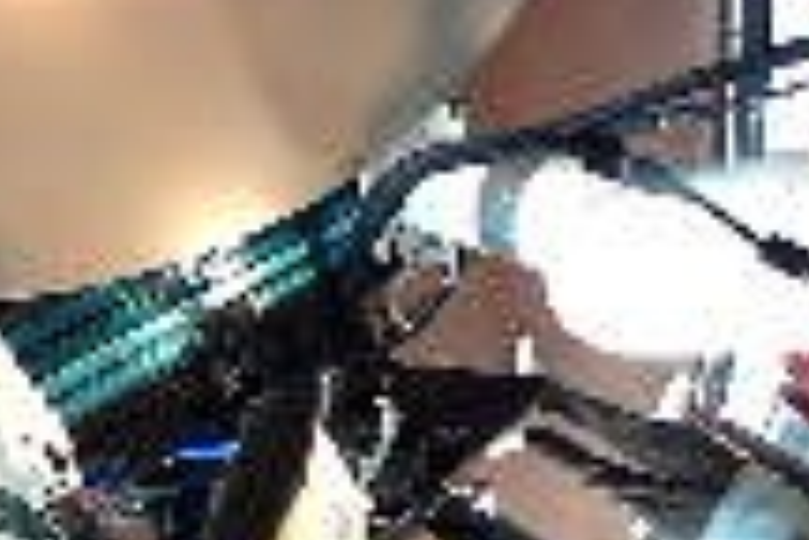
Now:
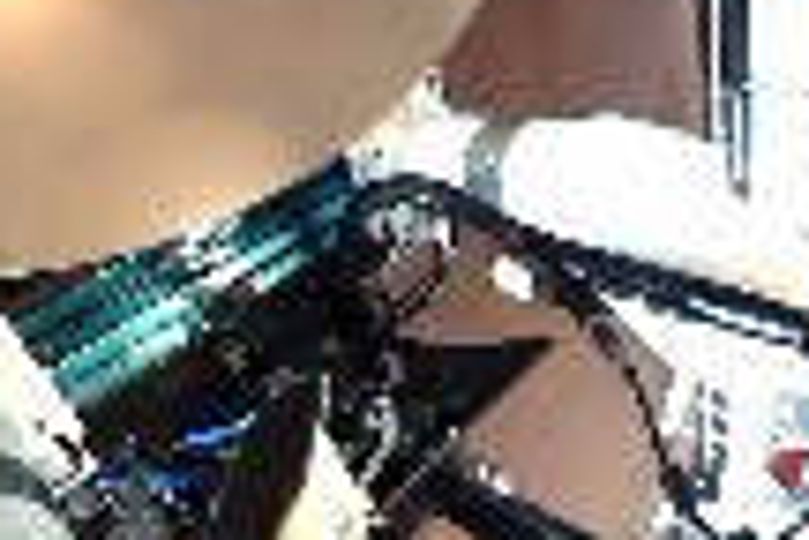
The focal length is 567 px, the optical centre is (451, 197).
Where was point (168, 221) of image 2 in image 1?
[168, 242]
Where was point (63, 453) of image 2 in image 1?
[50, 464]
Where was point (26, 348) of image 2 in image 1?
[17, 363]
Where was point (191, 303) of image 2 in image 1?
[187, 319]
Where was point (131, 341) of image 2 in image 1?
[124, 356]
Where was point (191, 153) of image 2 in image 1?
[195, 177]
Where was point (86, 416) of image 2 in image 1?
[74, 430]
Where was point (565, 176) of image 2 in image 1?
[585, 222]
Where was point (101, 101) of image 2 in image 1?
[102, 120]
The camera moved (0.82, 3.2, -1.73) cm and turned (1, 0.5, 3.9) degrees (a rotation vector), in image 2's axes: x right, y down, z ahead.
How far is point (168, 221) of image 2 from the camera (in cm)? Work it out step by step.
Match in image 1: (168, 242)
Lens distortion: too large to triangulate
Depth by eye ≈ 34.4 cm
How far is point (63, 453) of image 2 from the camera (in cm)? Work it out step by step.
Match in image 1: (50, 464)
Lens distortion: too large to triangulate
Depth by eye ≈ 35.7 cm
